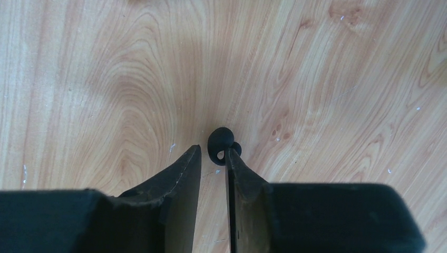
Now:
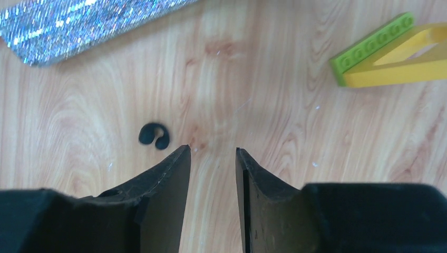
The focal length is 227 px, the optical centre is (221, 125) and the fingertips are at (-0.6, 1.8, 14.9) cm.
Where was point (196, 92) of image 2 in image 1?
[300, 67]
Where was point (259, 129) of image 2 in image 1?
[351, 124]
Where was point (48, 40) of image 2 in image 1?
out of view
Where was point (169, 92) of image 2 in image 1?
[269, 60]
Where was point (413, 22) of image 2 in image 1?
out of view
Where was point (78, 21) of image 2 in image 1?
out of view
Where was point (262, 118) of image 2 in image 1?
[359, 112]
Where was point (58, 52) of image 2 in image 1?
out of view
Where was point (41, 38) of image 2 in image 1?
out of view
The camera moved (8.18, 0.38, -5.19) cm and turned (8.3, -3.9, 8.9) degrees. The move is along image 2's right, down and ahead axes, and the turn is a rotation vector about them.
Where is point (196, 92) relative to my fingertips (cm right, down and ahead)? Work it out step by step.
Match in image 1: (300, 67)
Lens distortion: small
With the camera's turn undone = (300, 67) rotated by (-8.3, 3.9, -8.9) degrees = (308, 87)
Shift in x = 308 - 196 = 112 px
Pixels from centre = 308 - 221 = 87 px
Depth = (focal length * move right - pixels from centre * move ahead) / shift = (227 * 8.18 - 87 * (-5.19)) / 112 = (1856.86 - (-451.53)) / 112 = 2308.39 / 112 = 20.6 cm
Right of the camera = (x - centre x) * depth / focal length = (196 - 221) * 20.6 / 227 = -2.3 cm
Down from the camera = (y - centre y) * depth / focal length = (92 - 125) * 20.6 / 227 = -3.0 cm
From the fingertips = (right, down, depth) - fingertips = (-2.3, -3.0, 20.6) - (-0.6, 1.8, 14.9) = (-1.7, -4.8, 5.7) cm
Between the fingers? no
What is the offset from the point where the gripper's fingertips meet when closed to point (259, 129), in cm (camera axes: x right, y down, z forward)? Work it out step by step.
Match in image 1: (351, 124)
Lens distortion: small
With the camera's turn undone = (351, 124) rotated by (-8.3, 3.9, -8.9) degrees = (374, 135)
Shift in x = 374 - 259 = 115 px
Pixels from centre = 374 - 221 = 153 px
Depth = (focal length * move right - pixels from centre * move ahead) / shift = (227 * 8.18 - 153 * (-5.19)) / 115 = (1856.86 - (-794.07)) / 115 = 2650.93 / 115 = 23.1 cm
Right of the camera = (x - centre x) * depth / focal length = (259 - 221) * 23.1 / 227 = 3.9 cm
Down from the camera = (y - centre y) * depth / focal length = (129 - 125) * 23.1 / 227 = 0.4 cm
From the fingertips = (right, down, depth) - fingertips = (3.9, 0.4, 23.1) - (-0.6, 1.8, 14.9) = (4.5, -1.4, 8.2) cm
Between the fingers? no
